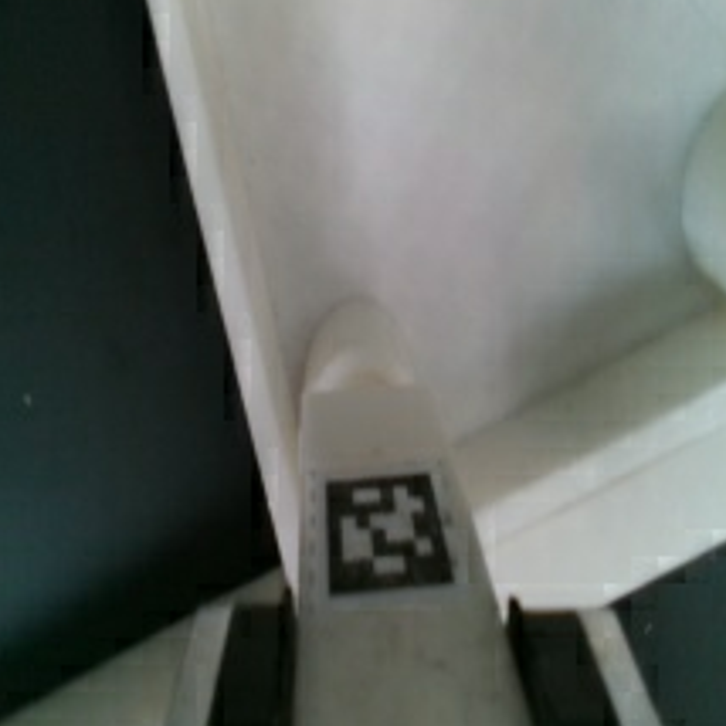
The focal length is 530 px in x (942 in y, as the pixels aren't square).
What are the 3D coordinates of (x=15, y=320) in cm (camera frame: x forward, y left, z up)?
(15.3, 9.9, 0.7)

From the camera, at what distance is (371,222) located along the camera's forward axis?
15.1 centimetres

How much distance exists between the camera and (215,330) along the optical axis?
157 mm

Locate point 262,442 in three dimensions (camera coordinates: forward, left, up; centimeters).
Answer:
(13.2, 2.5, -1.1)

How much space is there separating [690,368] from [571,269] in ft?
0.112

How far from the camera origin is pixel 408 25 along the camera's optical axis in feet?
0.465

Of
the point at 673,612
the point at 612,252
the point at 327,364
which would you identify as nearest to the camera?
the point at 327,364

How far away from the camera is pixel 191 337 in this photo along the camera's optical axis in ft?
0.514

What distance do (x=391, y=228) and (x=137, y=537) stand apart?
0.095 m

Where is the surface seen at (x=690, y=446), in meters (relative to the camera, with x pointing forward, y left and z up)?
(0.140, -0.085, -0.012)

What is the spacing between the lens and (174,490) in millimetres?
165

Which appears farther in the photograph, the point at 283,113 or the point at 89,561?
the point at 89,561

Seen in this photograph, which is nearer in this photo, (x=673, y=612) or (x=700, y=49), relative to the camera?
(x=700, y=49)

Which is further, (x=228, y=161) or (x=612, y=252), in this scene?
(x=612, y=252)

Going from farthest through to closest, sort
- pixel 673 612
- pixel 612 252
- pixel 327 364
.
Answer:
pixel 673 612, pixel 612 252, pixel 327 364

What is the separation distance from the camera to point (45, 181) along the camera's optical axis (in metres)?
0.146

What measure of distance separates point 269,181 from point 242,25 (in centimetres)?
2.3

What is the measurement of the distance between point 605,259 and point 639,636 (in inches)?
3.06

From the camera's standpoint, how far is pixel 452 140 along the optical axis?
14.8 cm

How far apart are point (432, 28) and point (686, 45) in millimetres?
70

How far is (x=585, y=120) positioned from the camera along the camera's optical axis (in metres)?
0.149

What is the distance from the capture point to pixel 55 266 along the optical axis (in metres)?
0.151

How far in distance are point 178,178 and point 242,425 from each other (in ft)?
0.146
